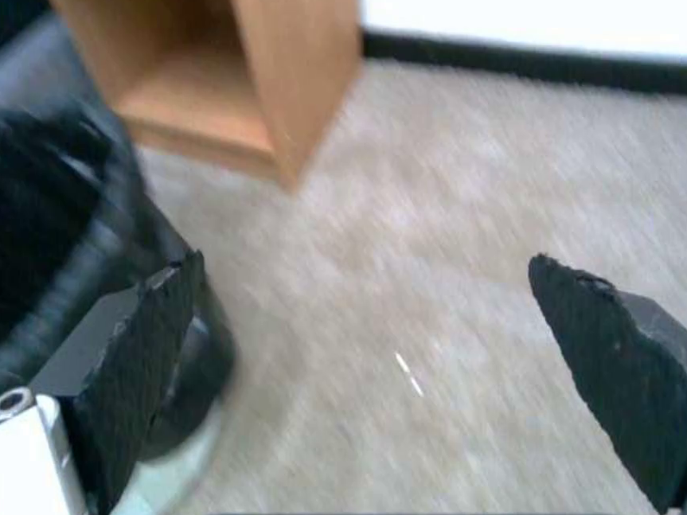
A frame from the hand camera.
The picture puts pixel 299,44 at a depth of 0.57 metres.
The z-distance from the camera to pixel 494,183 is 0.61 metres.
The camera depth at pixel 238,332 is 0.54 metres.
